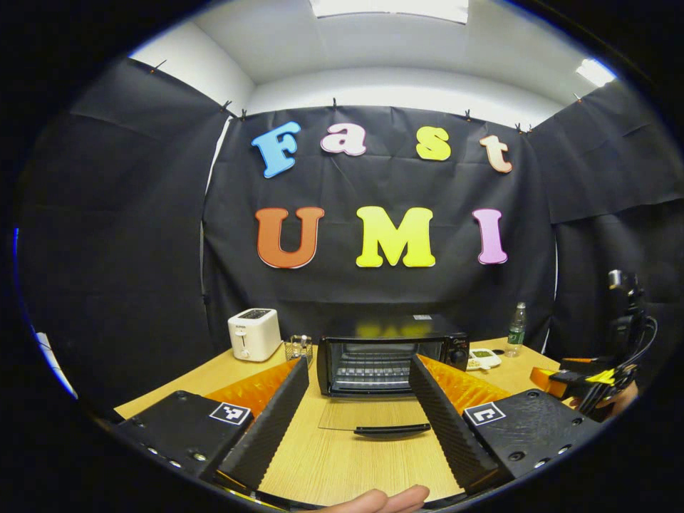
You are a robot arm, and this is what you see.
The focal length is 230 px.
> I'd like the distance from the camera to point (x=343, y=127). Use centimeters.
93.4 centimeters.
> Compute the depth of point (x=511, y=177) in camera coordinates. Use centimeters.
81.2 centimeters.
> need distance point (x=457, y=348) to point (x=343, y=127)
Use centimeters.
109.2 centimeters.
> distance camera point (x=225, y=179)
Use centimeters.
90.0 centimeters.
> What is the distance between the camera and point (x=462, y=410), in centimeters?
6.5 centimeters.
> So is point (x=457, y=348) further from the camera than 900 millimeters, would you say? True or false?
False.
